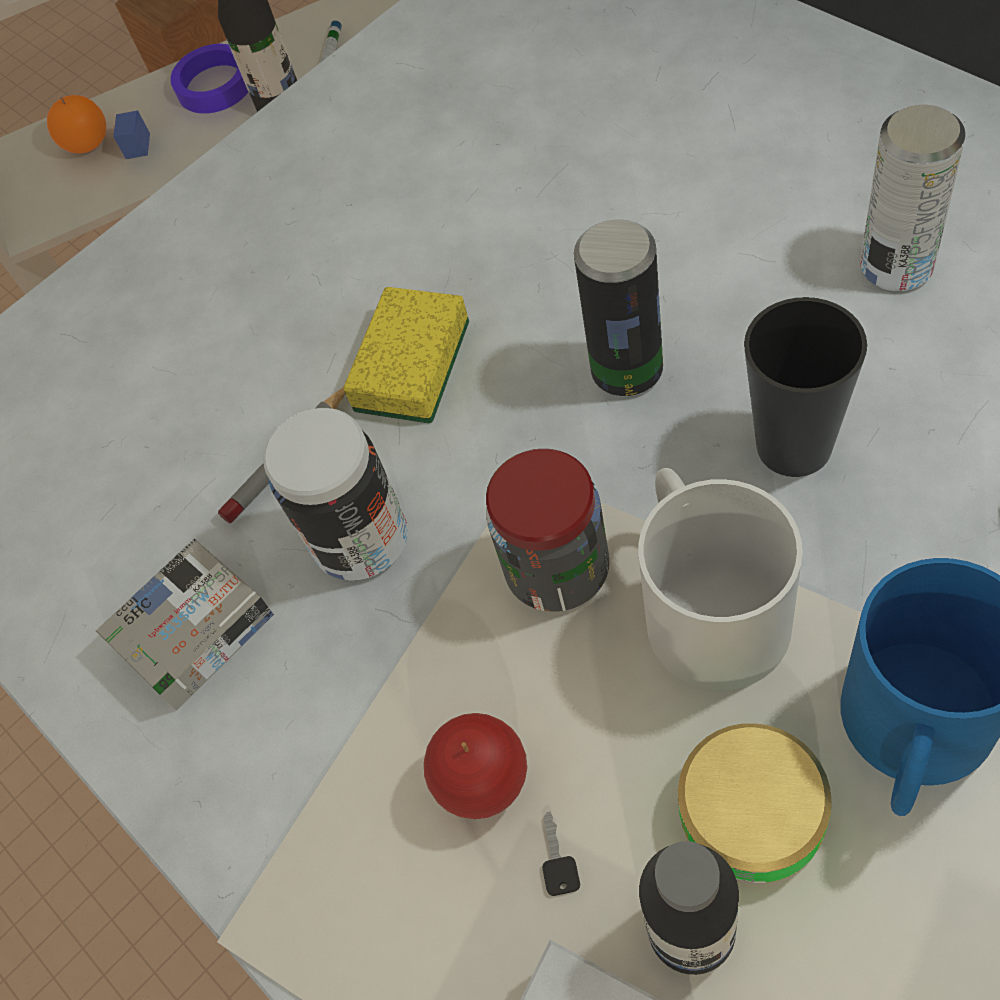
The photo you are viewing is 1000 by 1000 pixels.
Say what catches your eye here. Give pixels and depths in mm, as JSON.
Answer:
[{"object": "can", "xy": [755, 800], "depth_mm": 664}]

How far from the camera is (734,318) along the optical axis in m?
0.883

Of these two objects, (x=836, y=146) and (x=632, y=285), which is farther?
(x=836, y=146)

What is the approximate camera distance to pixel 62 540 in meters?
0.875

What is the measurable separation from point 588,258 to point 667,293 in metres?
0.163

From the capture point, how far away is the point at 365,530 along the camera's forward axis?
2.513ft

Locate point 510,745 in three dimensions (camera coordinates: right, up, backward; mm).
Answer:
(6, -143, -689)

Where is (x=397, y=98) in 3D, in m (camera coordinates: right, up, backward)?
(-0.092, 0.361, -1.065)

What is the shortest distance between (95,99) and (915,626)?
1269 mm

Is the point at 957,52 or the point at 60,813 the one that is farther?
the point at 60,813

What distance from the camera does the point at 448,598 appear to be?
31.40 inches

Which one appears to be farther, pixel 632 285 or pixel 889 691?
pixel 632 285

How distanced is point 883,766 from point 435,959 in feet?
0.924

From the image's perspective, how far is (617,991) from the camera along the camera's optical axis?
0.613 m

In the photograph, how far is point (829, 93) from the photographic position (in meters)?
0.986

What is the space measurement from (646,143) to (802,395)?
0.371m

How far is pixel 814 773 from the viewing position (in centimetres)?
66.6

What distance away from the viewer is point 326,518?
73.9 cm
